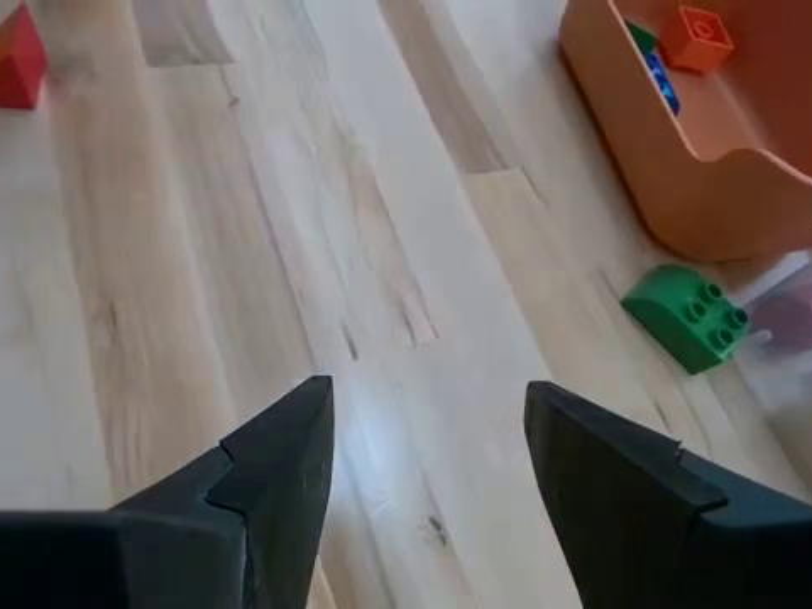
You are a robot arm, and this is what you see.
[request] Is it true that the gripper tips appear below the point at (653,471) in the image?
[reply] no
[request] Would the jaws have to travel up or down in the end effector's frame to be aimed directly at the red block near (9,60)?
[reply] up
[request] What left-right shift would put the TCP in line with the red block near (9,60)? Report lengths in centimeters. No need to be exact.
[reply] left: 16
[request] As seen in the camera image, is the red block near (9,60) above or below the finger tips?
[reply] above
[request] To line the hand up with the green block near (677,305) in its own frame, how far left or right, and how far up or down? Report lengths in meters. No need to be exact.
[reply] right: 0.13 and down: 0.03
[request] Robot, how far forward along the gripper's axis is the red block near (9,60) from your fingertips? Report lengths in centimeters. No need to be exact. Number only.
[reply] 14
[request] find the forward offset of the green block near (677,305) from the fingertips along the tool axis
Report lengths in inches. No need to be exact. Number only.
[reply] 5
